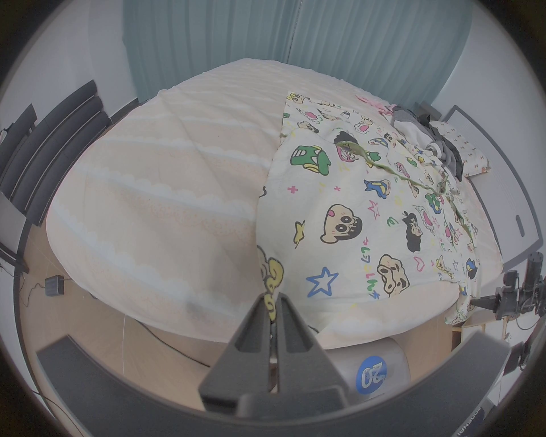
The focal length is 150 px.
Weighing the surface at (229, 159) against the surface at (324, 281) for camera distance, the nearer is the surface at (324, 281).
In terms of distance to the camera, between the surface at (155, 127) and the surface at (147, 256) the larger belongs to the surface at (155, 127).
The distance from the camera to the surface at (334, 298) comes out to 10 centimeters.
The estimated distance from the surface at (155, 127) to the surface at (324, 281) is 32 centimeters.
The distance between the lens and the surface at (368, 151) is 22 centimeters.
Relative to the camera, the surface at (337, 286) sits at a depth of 10 centimeters.
